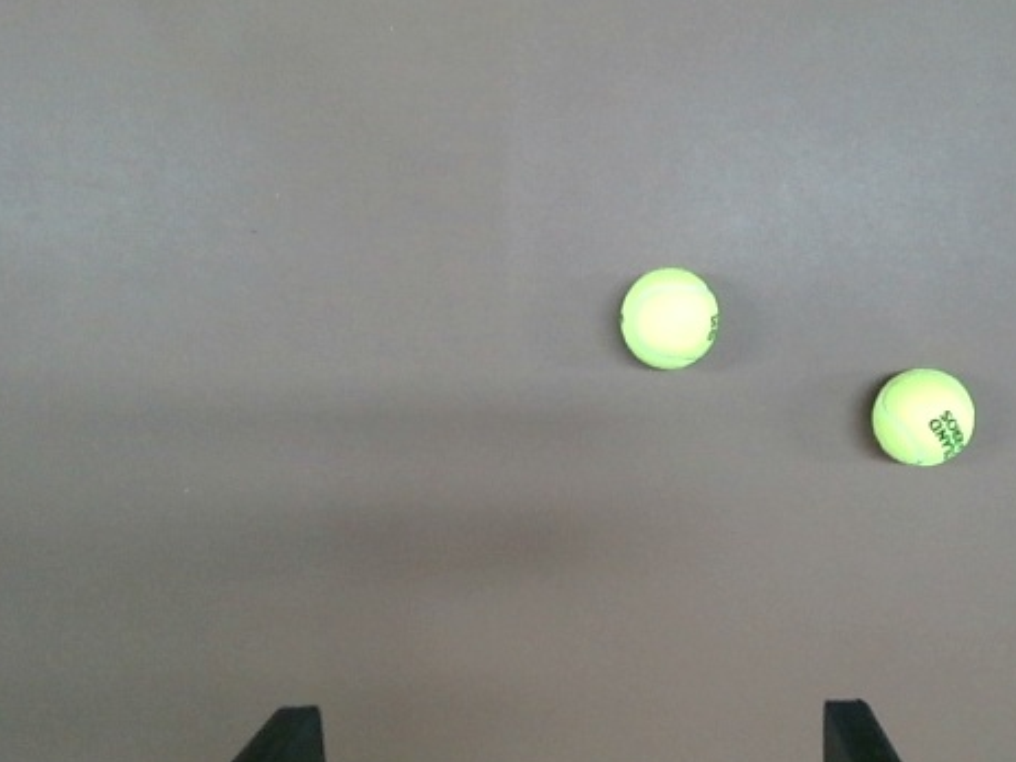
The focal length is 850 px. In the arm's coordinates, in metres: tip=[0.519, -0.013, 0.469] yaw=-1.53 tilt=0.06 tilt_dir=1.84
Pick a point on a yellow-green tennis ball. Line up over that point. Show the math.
Yellow-green tennis ball: at (672, 306)
Spot straight below the gripper: (649, 405)
Error right in the image ≈ 0.017 m
Error up in the image ≈ 0.073 m
Image right, in the arm's axes = (cos(yaw), sin(yaw)) = (cos(-1.53), sin(-1.53)) = (0.041, -0.999)
Image up, in the arm's axes = (-sin(yaw), cos(yaw)) = (0.999, 0.041)
Move = error right × image right + error up × image up = 0.017 × (0.041, -0.999) + 0.073 × (0.999, 0.041) = (0.074, -0.014) m
New position = tip + move = (0.519, -0.013) + (0.074, -0.014) = (0.593, -0.027) m
Length of the move = √(0.074² + (-0.014)²) = 0.075 m
Lined up before the move (within 0.02 m)? 0.075 ≥ 0.02, so no
